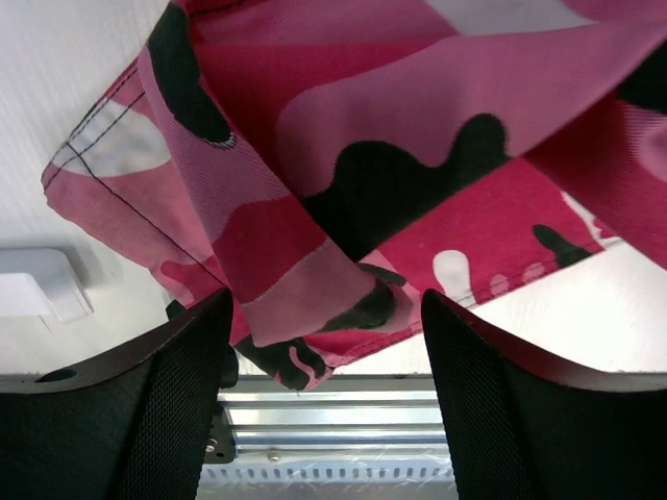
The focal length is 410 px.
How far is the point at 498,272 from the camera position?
0.686ft

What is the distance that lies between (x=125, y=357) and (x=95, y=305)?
0.167 m

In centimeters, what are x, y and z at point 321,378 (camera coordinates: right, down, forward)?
(-0.8, 7.4, 24.1)

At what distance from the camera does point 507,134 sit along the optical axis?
3.82 inches

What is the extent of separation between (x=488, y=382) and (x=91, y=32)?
171 mm

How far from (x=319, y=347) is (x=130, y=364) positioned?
15.9cm

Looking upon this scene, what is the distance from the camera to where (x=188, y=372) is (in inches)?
4.14

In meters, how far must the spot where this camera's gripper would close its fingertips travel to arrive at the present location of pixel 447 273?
0.086

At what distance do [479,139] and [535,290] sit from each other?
0.483 ft

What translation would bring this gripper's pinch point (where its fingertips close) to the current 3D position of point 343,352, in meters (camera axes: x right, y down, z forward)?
(0.008, 0.040, 0.088)

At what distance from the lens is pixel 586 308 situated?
226mm

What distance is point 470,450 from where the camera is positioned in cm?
10.2

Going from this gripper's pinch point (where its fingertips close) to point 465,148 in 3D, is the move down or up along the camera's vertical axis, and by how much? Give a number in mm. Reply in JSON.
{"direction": "up", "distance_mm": 44}

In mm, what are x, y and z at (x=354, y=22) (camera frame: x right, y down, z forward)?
(6, -74, 130)

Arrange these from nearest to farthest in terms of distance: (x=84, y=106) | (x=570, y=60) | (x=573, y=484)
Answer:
(x=573, y=484), (x=570, y=60), (x=84, y=106)

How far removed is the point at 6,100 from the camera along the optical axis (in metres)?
0.160

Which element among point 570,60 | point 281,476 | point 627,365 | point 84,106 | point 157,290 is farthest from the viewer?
point 281,476

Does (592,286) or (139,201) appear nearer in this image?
(139,201)

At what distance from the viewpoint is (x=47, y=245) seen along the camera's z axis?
0.202 meters

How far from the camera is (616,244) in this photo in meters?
0.198

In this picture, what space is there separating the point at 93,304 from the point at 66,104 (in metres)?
0.114

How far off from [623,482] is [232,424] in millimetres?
286

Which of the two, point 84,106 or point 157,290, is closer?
point 84,106

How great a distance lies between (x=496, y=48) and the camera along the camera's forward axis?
9.1 centimetres

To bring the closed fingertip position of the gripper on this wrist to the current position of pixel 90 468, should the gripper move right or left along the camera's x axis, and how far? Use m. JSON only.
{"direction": "left", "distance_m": 0.036}

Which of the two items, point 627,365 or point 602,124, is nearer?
point 602,124

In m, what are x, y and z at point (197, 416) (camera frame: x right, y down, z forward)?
(-0.038, 0.045, 0.112)
